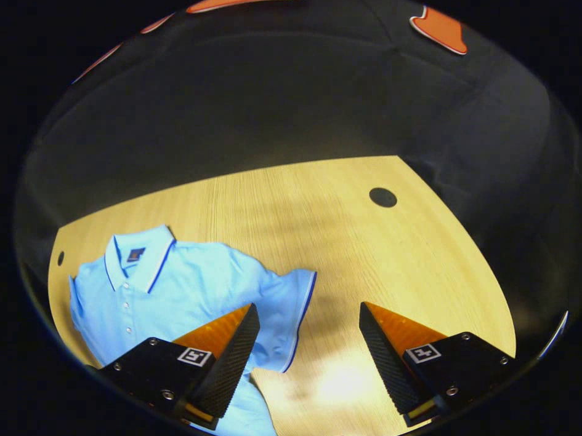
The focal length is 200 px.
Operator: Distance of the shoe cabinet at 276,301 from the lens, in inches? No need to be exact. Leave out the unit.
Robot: not in frame
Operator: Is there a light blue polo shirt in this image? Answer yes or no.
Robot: yes
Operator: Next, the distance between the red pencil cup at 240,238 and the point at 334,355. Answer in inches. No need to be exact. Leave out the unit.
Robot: not in the image
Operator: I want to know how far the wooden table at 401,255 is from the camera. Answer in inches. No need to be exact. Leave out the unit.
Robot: 9
